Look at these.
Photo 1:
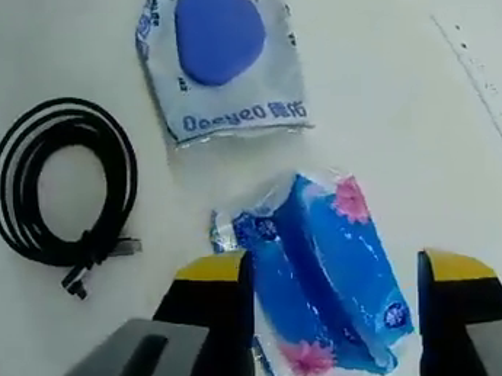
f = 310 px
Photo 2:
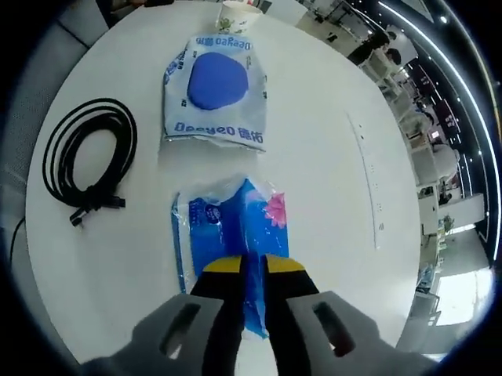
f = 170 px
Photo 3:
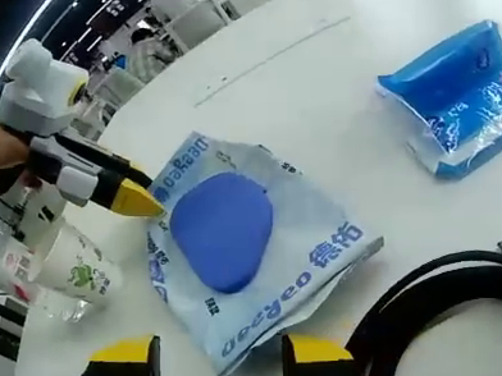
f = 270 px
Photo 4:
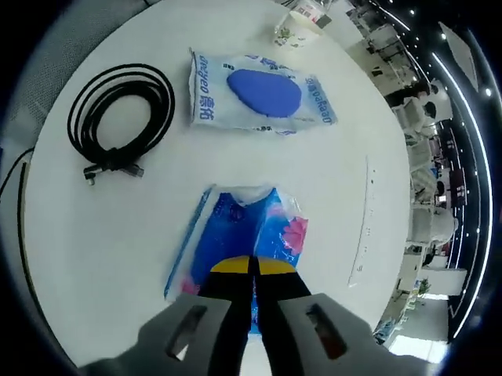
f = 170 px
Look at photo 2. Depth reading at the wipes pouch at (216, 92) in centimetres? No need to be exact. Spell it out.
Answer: sixteen centimetres
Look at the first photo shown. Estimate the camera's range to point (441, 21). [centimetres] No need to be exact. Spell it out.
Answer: thirty centimetres
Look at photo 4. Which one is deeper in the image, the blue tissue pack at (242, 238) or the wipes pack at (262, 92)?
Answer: the wipes pack
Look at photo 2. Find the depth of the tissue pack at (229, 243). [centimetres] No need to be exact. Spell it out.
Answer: thirteen centimetres
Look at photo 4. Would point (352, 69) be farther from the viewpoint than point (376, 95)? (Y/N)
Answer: N
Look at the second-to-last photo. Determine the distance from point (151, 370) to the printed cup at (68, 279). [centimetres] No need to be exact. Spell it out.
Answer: seventeen centimetres
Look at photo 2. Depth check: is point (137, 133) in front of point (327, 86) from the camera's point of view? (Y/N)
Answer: Y
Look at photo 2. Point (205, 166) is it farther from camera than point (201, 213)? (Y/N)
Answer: Y
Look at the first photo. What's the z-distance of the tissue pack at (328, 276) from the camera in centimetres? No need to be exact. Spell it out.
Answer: sixteen centimetres
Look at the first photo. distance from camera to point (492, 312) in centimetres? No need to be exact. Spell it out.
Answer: six centimetres
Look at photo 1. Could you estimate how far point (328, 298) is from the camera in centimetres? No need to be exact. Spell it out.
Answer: seventeen centimetres
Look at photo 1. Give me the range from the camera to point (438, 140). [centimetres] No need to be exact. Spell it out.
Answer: twenty-four centimetres
